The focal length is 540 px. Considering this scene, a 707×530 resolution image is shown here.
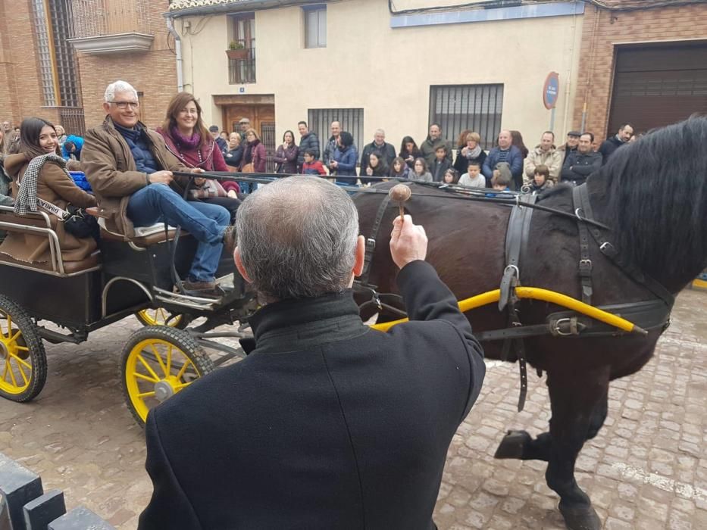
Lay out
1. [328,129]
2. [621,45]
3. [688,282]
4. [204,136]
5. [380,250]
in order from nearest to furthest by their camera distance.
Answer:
[688,282] → [380,250] → [204,136] → [621,45] → [328,129]

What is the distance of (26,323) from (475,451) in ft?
10.5

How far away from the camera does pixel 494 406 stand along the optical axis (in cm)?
405

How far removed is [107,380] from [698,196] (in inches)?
167

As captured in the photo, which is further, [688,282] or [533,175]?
[533,175]

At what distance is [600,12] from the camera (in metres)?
9.89

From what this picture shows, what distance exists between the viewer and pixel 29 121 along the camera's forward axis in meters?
4.00

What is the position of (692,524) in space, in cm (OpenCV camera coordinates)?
(177, 136, 284)

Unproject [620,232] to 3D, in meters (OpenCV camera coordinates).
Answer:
(1.20, -0.14, 2.44)

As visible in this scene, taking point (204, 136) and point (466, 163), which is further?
point (466, 163)

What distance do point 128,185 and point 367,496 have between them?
2812 millimetres

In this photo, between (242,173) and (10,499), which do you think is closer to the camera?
(10,499)

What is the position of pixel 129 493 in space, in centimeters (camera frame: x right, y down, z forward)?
(-126, 129, 305)

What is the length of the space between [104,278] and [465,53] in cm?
973

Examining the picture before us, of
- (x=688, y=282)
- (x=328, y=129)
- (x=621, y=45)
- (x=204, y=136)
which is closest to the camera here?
(x=688, y=282)

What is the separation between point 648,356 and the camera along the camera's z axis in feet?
8.71

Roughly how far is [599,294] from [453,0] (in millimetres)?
10443

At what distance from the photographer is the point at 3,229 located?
4012 millimetres

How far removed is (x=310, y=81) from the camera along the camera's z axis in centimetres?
1349

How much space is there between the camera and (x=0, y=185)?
17.4 ft

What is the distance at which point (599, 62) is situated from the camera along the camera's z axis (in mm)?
10117

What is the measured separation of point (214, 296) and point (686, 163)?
107 inches

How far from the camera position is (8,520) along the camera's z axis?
126 centimetres
